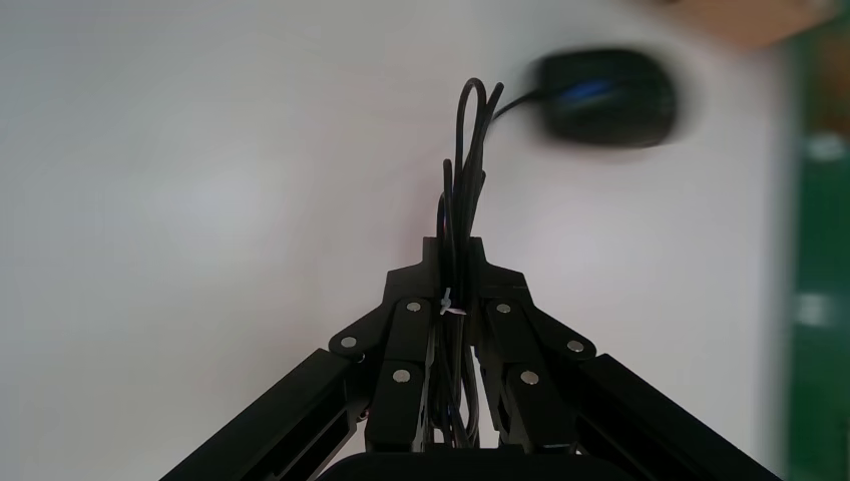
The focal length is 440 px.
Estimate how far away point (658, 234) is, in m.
0.281
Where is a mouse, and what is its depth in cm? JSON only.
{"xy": [605, 97], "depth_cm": 24.5}
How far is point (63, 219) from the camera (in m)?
0.191
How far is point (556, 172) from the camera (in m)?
0.262
